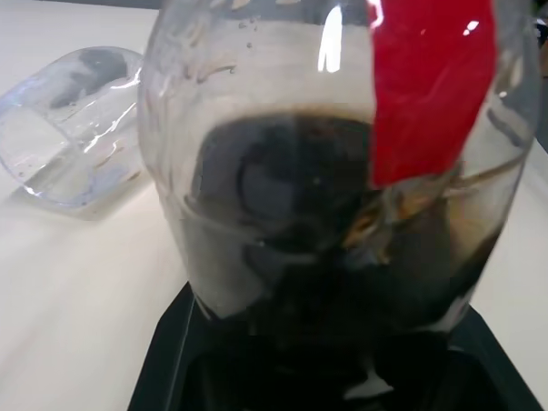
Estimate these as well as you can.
Question: please estimate depth for point (x=96, y=141)
Answer: The z-distance from the camera to point (x=96, y=141) is 17.1 centimetres.

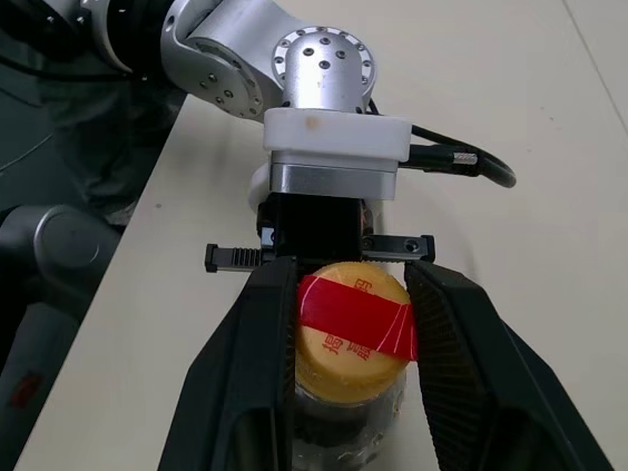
Question: please estimate depth for the yellow cap at (x=349, y=353)
Answer: The z-distance from the camera to the yellow cap at (x=349, y=353) is 8.7 centimetres.

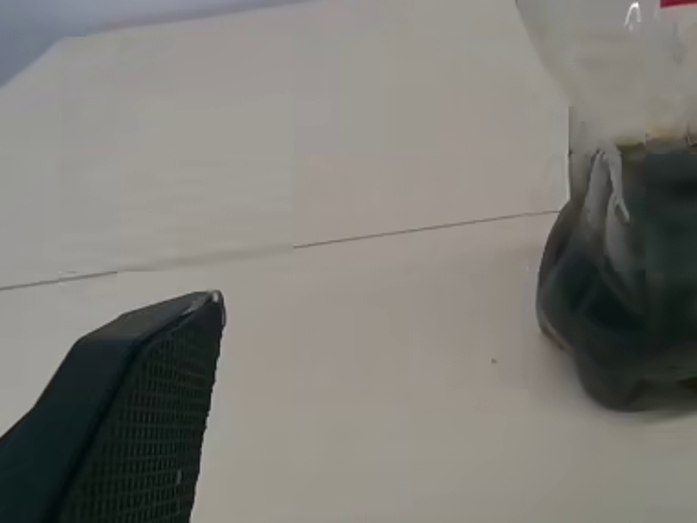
Question: please estimate depth for point (x=8, y=89)
Answer: The z-distance from the camera to point (x=8, y=89) is 59.9 centimetres.

